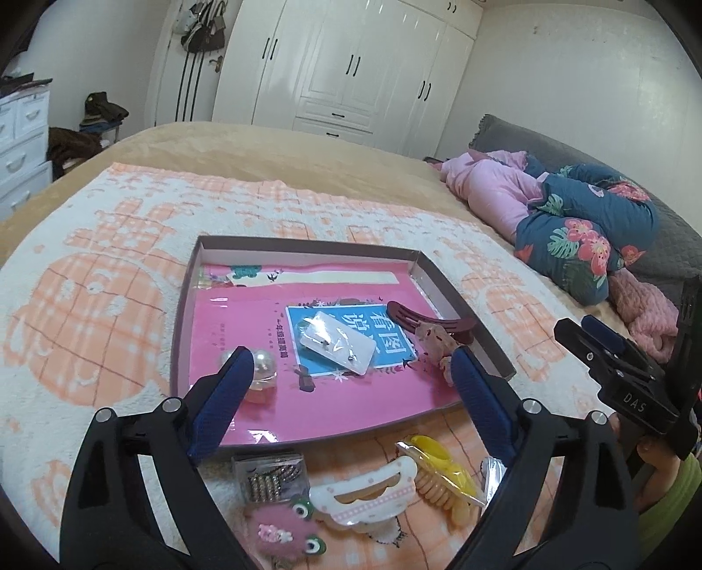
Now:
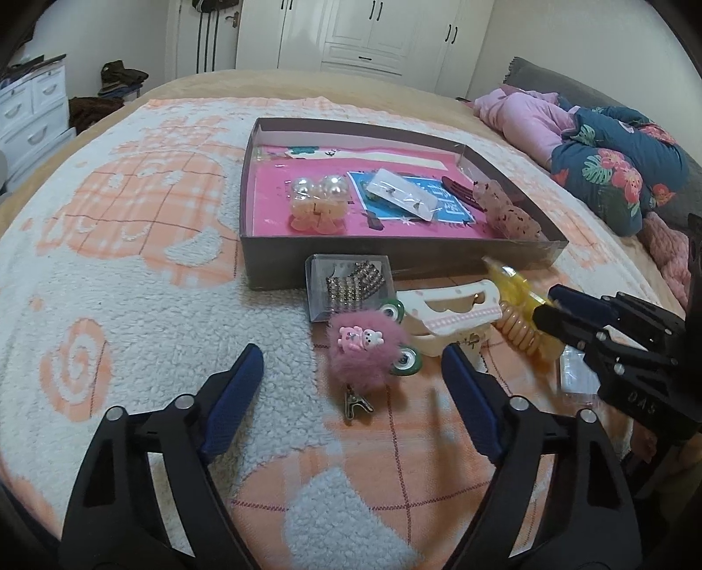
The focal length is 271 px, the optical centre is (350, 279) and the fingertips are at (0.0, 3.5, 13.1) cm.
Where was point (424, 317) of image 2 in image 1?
[332, 511]
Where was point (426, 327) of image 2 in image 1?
[333, 520]
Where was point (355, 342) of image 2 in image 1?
[270, 538]
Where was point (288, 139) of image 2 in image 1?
[231, 258]
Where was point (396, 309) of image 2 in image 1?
[306, 508]
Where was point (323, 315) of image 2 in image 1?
[246, 509]
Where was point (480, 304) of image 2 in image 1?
[392, 486]
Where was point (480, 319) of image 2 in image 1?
[389, 504]
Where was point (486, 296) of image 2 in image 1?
[401, 476]
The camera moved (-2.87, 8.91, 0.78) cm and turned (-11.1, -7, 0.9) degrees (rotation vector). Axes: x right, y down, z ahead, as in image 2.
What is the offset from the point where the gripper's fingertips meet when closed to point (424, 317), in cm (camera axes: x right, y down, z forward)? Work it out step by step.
Same point in image 1: (332, 511)
Lens distortion: too large to triangulate
Estimated depth ≈ 12.5 cm
Right of the camera = (x − centre x) × depth ÷ focal length = (424 − 350) × 12.5 ÷ 271 = 3.4 cm
Down from the camera = (y − centre y) × depth ÷ focal length = (317 − 279) × 12.5 ÷ 271 = 1.8 cm
From the fingertips = (right, down, depth) − fingertips = (3.4, 1.8, 12.5) − (0.0, 3.5, 13.1) = (3.4, -1.7, -0.6) cm
Would closing now pinch that exact spot? maybe
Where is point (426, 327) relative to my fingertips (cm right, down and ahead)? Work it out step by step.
Same point in image 1: (333, 520)
Lens distortion: too large to triangulate
Estimated depth ≈ 12.2 cm
Right of the camera ≈ 3.5 cm
Down from the camera ≈ 2.3 cm
From the fingertips = (right, down, depth) − fingertips = (3.5, 2.3, 12.2) − (0.0, 3.5, 13.1) = (3.5, -1.2, -0.9) cm
Would closing now pinch that exact spot? maybe
